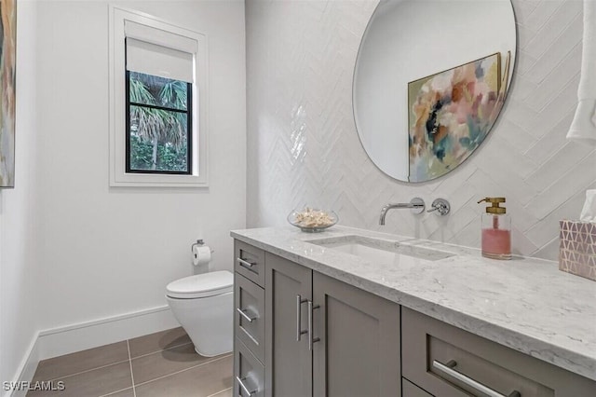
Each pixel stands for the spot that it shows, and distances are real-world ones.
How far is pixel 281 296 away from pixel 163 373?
1.25m

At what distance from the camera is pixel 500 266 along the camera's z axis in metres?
0.83

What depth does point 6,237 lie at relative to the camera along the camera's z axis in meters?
1.30

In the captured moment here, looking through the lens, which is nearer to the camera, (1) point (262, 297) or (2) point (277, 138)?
(1) point (262, 297)

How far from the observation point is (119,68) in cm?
217

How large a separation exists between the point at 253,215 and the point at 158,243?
2.61 ft

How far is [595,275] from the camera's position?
664 mm

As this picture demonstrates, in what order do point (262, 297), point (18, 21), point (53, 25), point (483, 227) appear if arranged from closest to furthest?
1. point (483, 227)
2. point (262, 297)
3. point (18, 21)
4. point (53, 25)

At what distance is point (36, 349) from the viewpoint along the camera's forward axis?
1841mm

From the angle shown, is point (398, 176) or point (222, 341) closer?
point (398, 176)

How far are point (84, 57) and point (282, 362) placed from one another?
236 centimetres

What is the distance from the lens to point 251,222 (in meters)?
2.66

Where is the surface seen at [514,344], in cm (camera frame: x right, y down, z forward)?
(33, 22, 45)

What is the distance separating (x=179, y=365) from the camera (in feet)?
6.09

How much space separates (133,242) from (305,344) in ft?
6.01

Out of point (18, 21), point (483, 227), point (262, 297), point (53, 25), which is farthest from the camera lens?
point (53, 25)

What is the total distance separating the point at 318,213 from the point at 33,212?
1.75 metres

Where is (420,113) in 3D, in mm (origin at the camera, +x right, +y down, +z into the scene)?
(535, -372, 1279)

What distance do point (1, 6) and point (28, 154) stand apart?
2.92ft

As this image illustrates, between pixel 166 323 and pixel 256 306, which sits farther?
pixel 166 323

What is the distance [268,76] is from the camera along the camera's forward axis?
2.37 meters

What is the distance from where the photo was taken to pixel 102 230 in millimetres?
2125

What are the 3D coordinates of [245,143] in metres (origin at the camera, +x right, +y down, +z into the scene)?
(-0.49, -0.52, 2.74)
